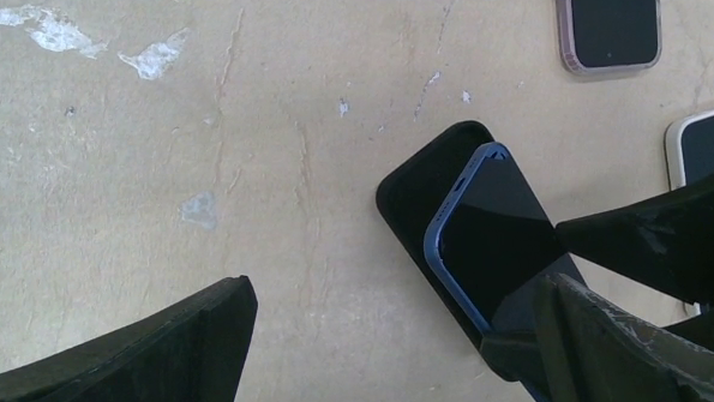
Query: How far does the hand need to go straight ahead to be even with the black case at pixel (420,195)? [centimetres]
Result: 11 centimeters
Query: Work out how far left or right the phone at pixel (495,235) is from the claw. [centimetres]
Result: right 4 centimeters
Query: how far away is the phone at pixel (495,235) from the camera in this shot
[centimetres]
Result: 27 centimeters
